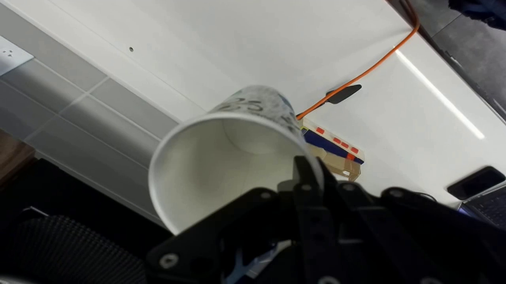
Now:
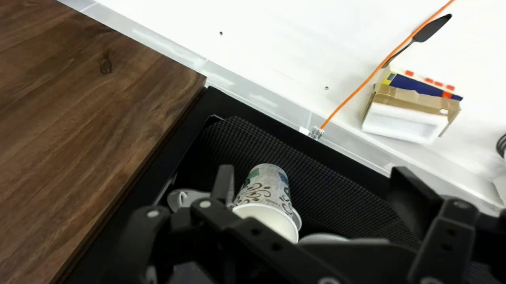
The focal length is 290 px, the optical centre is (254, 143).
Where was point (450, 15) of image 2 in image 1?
[360, 86]
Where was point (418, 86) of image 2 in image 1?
[326, 144]
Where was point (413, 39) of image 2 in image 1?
[327, 100]
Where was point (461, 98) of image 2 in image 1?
[363, 161]
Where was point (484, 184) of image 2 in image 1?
hidden
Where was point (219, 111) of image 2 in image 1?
[42, 203]
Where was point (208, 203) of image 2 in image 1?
on the gripper
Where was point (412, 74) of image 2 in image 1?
[322, 132]
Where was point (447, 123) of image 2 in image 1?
hidden
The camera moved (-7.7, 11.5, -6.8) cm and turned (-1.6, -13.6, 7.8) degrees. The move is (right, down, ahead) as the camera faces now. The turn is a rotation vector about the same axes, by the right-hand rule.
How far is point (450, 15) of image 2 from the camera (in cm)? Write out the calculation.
Same point in image 1: (360, 86)
Lens distortion: small
Corrected for the turn = (360, 86) rotated by (1.6, 13.6, -7.8) degrees = (437, 49)
Disparity in y = 49 - 15 = 34 px
Pixels from centre = 49 - 143 = -94 px
Depth = (focal length × move down - pixels from centre × move ahead) / disparity = (290 × 11.5 - (-94) × (-6.8)) / 34 = (3335 - 639.2) / 34 = 2695.8 / 34 = 79.3 cm
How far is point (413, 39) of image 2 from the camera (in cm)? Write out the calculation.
Same point in image 1: (327, 100)
Lens distortion: small
Corrected for the turn = (327, 100) rotated by (1.6, 13.6, -7.8) degrees = (399, 72)
Disparity in y = 72 - 39 = 33 px
Pixels from centre = 72 - 143 = -71 px
Depth = (focal length × move down - pixels from centre × move ahead) / disparity = (290 × 11.5 - (-71) × (-6.8)) / 33 = (3335 - 482.8) / 33 = 2852.2 / 33 = 86.4 cm
